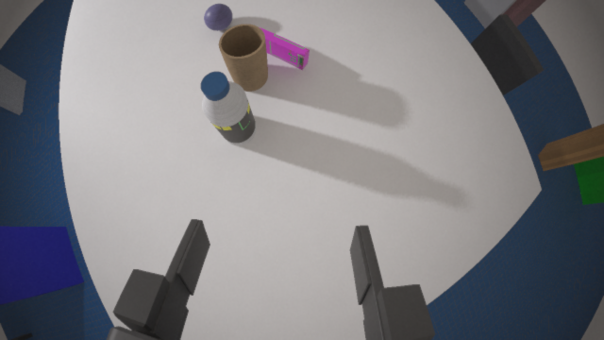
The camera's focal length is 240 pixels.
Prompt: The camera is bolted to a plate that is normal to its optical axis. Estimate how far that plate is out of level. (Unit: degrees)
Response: 10 deg

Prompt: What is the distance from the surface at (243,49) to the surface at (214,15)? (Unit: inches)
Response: 4.2 in

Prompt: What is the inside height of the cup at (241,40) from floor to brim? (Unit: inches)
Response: 3.7 in

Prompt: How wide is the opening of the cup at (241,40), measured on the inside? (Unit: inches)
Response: 2.3 in

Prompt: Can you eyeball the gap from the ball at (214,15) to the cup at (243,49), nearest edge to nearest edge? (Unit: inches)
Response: 3.5 in

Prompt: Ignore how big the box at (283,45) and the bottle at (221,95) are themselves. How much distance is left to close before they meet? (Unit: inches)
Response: 4.7 in

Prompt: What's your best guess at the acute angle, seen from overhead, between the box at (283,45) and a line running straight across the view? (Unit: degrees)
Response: 31 deg

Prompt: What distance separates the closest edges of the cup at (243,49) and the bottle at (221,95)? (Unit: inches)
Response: 1.5 in

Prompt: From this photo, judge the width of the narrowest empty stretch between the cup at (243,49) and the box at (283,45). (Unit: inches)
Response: 1.0 in

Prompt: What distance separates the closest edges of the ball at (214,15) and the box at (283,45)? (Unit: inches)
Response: 2.8 in

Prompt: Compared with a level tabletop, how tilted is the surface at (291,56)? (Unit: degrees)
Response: 89 deg

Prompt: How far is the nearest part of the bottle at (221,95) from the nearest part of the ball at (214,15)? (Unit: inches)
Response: 7.0 in

